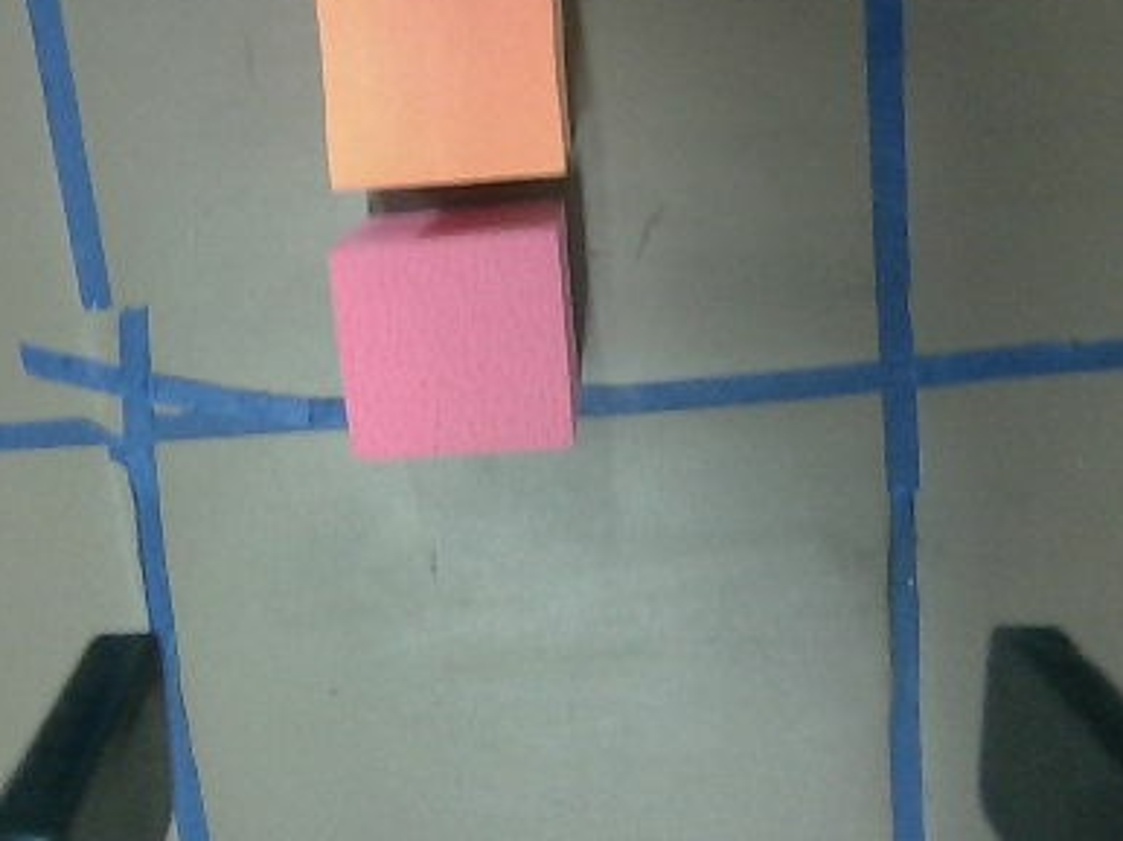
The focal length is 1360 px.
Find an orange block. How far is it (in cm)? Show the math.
Position in the image: (437, 21)
Endpoints: (323, 67), (558, 47)
Span in pixels = sqrt((558 - 323)^2 + (67 - 47)^2) = 236 px
Real span: about 5.8 cm
Depth = focal length * real span / span in pixels = 1360 * 5.8 / 236 = 33.4 cm
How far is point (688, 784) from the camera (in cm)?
44.3
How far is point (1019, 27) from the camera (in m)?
0.37
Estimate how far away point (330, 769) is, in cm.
45.3
